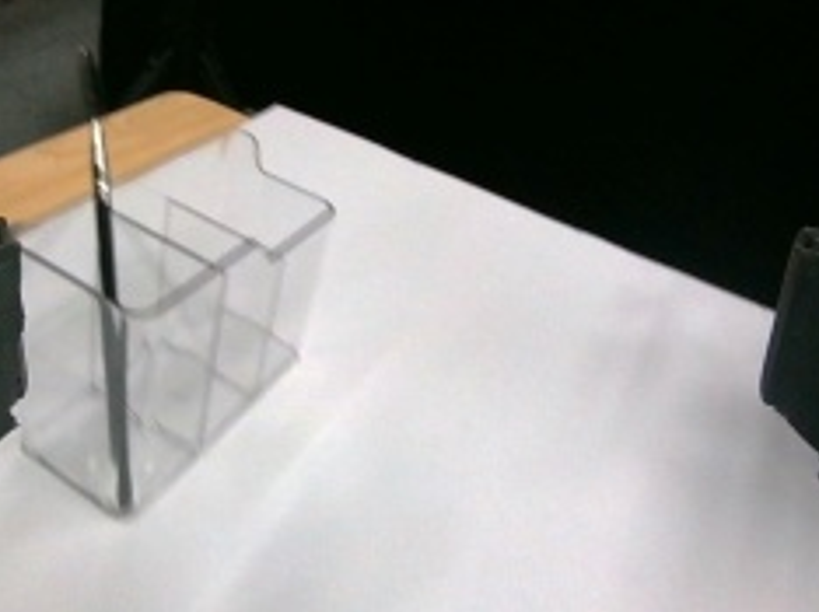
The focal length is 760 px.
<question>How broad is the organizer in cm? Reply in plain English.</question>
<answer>About 14.9 cm.</answer>
